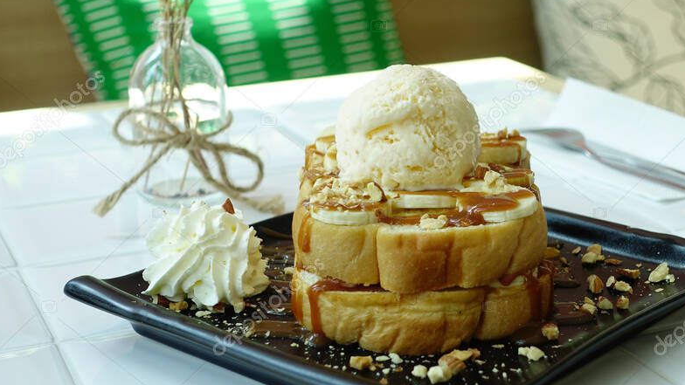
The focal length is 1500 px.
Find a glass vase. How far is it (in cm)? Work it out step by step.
Position in the image: (169, 104)
Edges: (175, 204), (180, 20)
Size in pixels = sqrt((180 - 175)^2 + (204 - 20)^2) = 184 px
True size: about 10.4 cm
Depth = focal length * true size / size in pixels = 1500 * 10.4 / 184 = 84.8 cm
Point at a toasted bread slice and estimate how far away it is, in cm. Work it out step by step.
Position in the image: (418, 312)
Edges: (294, 313), (549, 310)
Size in pixels = sqrt((549 - 294)^2 + (313 - 310)^2) = 255 px
True size: about 10.8 cm
Depth = focal length * true size / size in pixels = 1500 * 10.8 / 255 = 63.5 cm
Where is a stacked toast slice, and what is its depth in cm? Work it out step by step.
Position in the image: (421, 253)
Edges: (296, 264), (545, 244)
Size in pixels = sqrt((545 - 296)^2 + (264 - 244)^2) = 250 px
True size: about 10.7 cm
Depth = focal length * true size / size in pixels = 1500 * 10.7 / 250 = 64.2 cm
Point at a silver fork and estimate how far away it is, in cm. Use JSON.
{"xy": [660, 173], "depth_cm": 86.0}
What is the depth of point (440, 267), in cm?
63.8
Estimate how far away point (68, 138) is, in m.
0.955
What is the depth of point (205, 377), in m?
0.634
